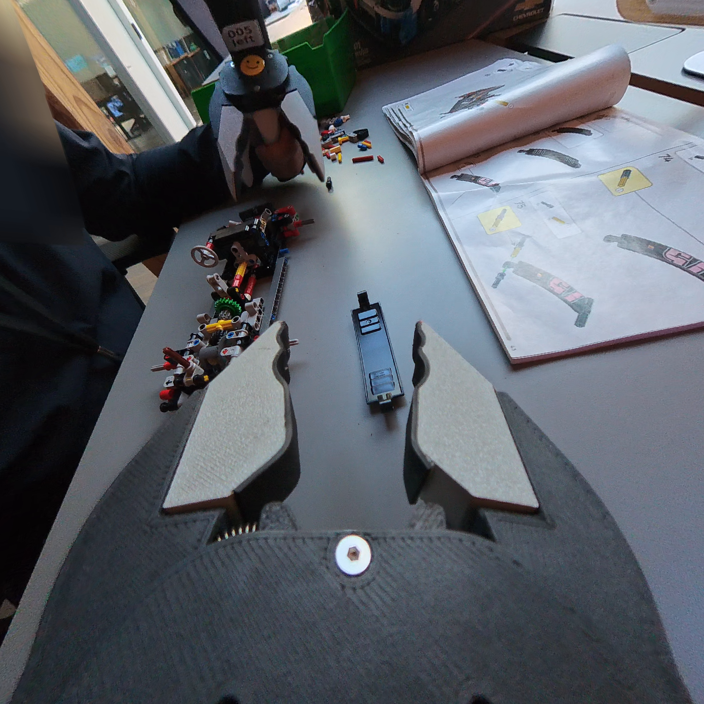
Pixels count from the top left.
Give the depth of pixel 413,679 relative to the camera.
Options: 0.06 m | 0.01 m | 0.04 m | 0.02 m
0.04 m
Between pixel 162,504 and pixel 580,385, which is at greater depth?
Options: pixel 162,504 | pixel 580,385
pixel 580,385
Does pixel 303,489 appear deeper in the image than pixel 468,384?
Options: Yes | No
Yes
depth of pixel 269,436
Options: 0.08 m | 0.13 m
0.08 m
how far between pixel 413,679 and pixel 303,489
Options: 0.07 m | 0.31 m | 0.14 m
0.14 m
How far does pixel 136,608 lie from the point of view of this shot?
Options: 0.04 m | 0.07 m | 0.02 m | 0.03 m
0.04 m
